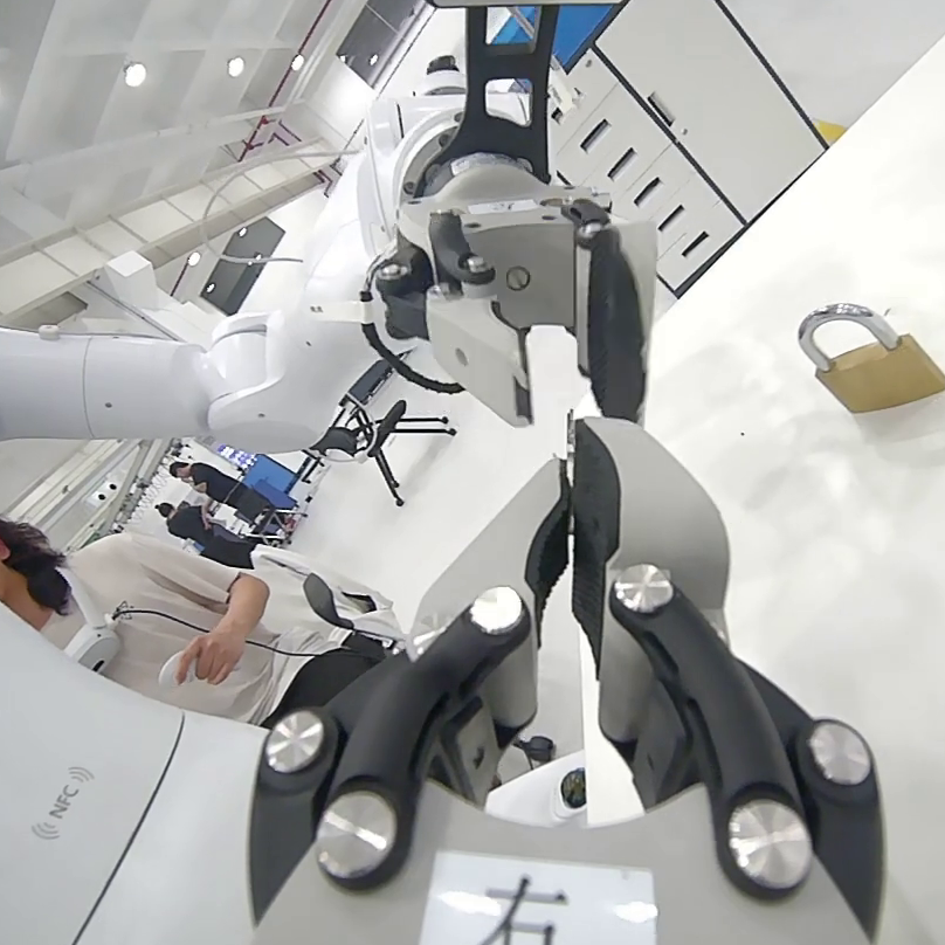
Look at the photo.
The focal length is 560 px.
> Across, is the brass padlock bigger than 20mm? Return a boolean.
True
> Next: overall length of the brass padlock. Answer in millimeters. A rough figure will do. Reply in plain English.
59mm or so.
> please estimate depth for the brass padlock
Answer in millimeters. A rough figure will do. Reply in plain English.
It's 242mm away.
